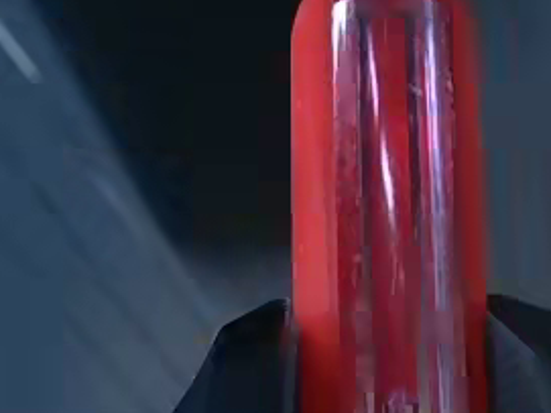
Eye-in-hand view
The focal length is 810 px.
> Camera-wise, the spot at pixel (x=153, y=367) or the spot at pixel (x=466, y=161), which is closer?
The spot at pixel (x=466, y=161)
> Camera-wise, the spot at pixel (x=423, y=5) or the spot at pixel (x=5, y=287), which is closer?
The spot at pixel (x=423, y=5)
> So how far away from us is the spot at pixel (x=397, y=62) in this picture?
9.3 cm
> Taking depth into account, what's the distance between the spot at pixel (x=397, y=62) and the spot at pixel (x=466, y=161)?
1.4 cm
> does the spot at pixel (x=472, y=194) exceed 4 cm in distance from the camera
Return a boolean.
True
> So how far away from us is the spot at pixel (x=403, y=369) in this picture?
8.6 cm
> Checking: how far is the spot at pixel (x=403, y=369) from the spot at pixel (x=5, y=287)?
28.3 cm
